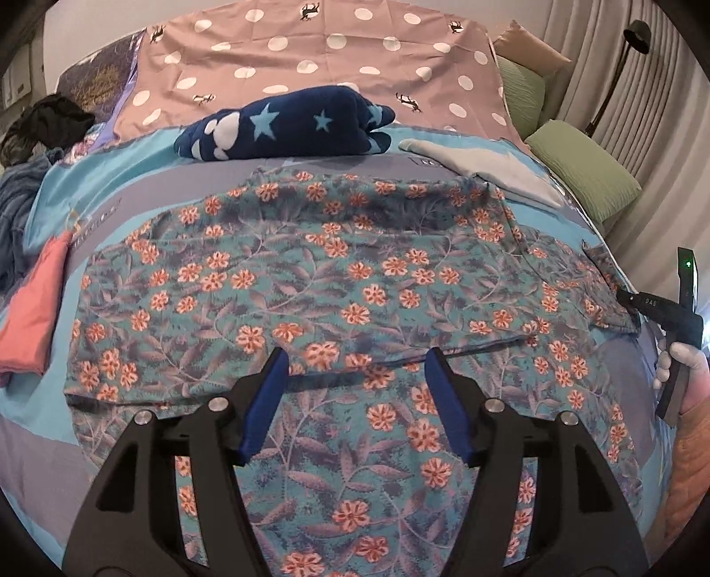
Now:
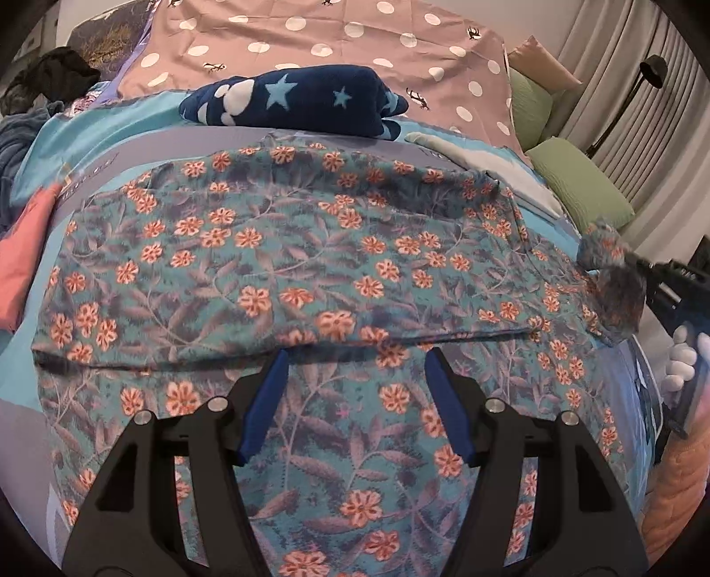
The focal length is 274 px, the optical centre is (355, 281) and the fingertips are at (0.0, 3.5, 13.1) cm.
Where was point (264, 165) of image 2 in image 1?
[252, 205]
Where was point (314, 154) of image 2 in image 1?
[297, 187]
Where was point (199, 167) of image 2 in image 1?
[194, 214]
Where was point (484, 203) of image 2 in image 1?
[475, 208]
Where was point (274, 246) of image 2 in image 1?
[266, 284]
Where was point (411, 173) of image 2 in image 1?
[393, 192]
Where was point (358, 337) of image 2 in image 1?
[343, 365]
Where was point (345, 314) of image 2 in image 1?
[330, 344]
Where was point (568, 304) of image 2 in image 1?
[568, 302]
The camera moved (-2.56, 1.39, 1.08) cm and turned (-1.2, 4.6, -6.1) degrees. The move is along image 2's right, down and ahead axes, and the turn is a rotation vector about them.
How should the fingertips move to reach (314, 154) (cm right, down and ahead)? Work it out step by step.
Match in image 1: (297, 187)
Lens distortion: small
Without the rotation = (297, 187) rotated by (1.2, -4.6, 6.1) degrees = (284, 172)
Disparity in x = 284 - 314 = -30 px
Pixels from centre = 284 - 355 = -71 px
Depth = (focal length × move right - pixels from centre × move ahead) / disparity = (274 × (-2.56) - (-71) × 1.08) / (-30) = (-701.44 - (-76.68)) / (-30) = -624.76 / (-30) = 20.8 cm
Right of the camera ≈ -3.4 cm
Down from the camera ≈ -10.6 cm
Offset = (right, down, depth) - fingertips = (-3.4, -10.6, 20.8) - (0.0, 3.5, 13.1) = (-3.4, -14.1, 7.7) cm
Would closing now pinch that exact spot? no
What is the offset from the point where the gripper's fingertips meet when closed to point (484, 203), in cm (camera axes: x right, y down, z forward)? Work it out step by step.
Match in image 1: (475, 208)
Lens distortion: too large to triangulate
Estimated depth ≈ 27.4 cm
Right of the camera ≈ 14.5 cm
Down from the camera ≈ -8.8 cm
Offset = (right, down, depth) - fingertips = (14.5, -8.8, 27.4) - (0.0, 3.5, 13.1) = (14.5, -12.3, 14.3) cm
Would closing now pinch that exact spot? no
